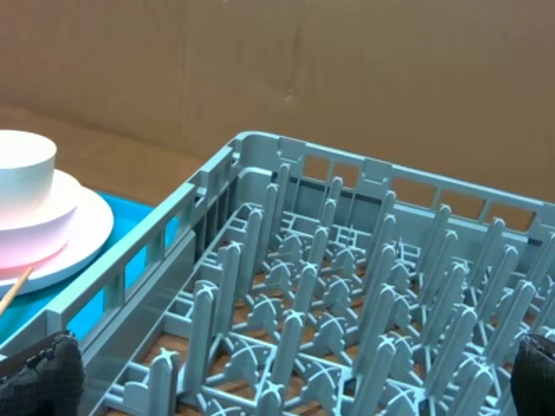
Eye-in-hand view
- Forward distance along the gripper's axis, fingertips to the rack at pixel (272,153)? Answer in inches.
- 15.3 inches
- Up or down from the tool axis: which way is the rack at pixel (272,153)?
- down
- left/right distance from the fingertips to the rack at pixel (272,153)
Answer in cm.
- 2.8 centimetres left
